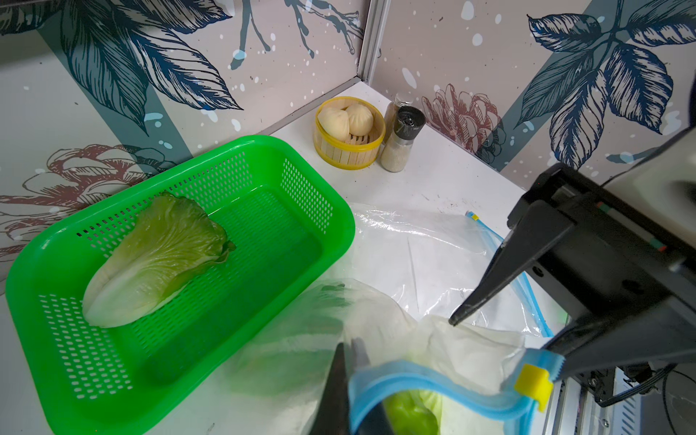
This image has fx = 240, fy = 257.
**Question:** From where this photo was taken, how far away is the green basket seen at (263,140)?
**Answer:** Somewhere near 44 centimetres.

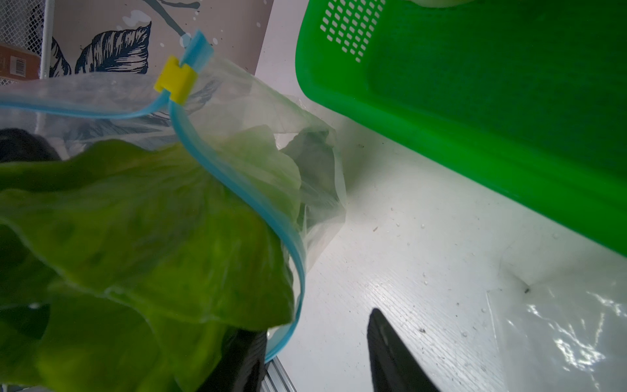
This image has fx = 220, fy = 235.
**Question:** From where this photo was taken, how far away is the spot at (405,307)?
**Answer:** Somewhere near 25 centimetres.

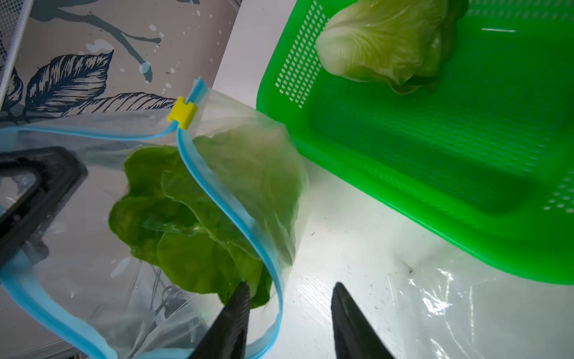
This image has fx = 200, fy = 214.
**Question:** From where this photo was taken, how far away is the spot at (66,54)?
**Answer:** Somewhere near 40 centimetres.

